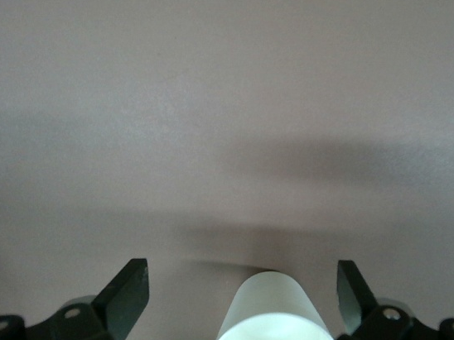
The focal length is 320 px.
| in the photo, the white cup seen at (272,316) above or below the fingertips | below |
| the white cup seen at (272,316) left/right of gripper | right |
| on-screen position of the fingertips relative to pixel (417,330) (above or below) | above |
